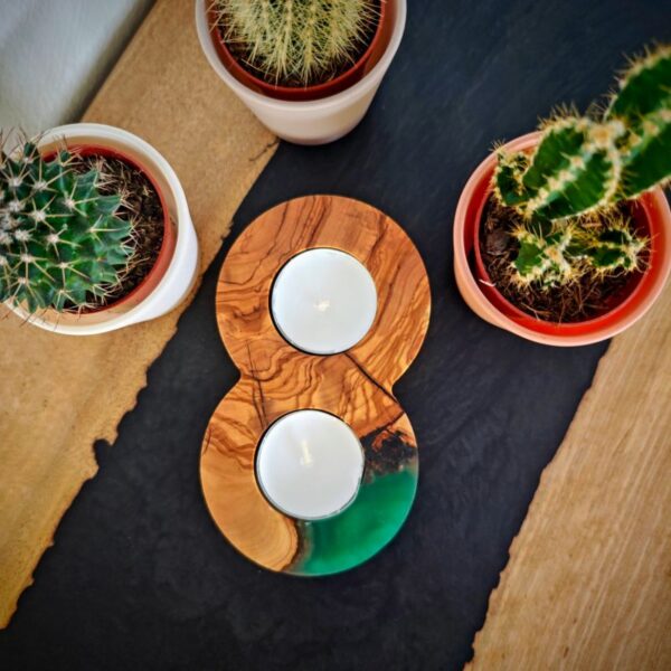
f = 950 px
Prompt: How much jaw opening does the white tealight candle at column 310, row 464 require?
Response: 3.8 cm

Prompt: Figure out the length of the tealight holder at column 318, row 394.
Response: 13.4 cm

